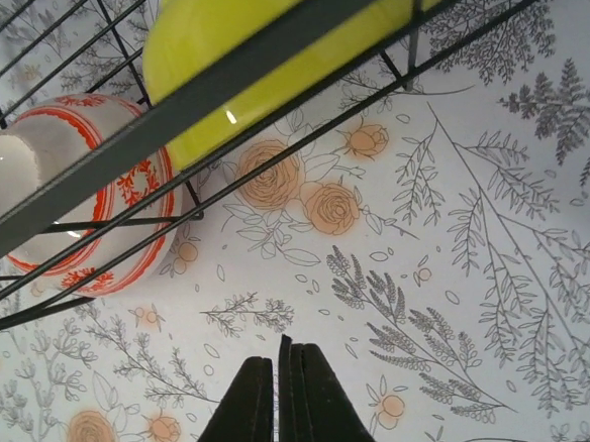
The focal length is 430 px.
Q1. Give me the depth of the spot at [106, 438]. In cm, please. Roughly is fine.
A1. The spot at [106, 438] sits about 26 centimeters away.

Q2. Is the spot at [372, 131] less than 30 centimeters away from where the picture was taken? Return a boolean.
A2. true

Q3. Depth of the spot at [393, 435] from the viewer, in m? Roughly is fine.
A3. Estimated at 0.22 meters.

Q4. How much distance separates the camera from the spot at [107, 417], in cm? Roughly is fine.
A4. I'd estimate 26 centimeters.

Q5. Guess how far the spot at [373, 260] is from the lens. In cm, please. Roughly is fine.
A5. 22 centimeters from the camera.

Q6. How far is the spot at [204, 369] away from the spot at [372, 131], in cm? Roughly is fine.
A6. Somewhere around 16 centimeters.

